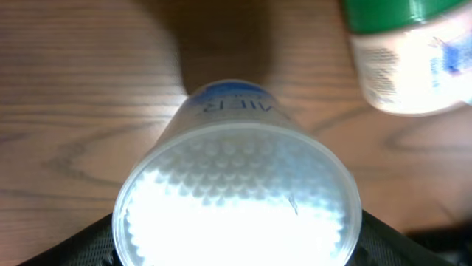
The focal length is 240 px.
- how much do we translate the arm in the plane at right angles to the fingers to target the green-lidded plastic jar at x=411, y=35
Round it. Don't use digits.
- right four inches, up three inches
